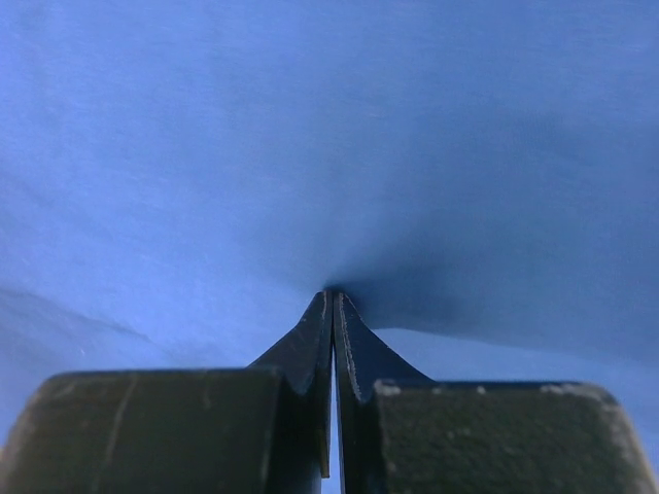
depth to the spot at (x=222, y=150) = 4.7 in
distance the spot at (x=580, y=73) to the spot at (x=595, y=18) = 0.4 in
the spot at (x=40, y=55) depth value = 4.7 in
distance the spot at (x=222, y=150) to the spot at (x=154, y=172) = 1.2 in
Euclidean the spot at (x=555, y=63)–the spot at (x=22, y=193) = 7.5 in
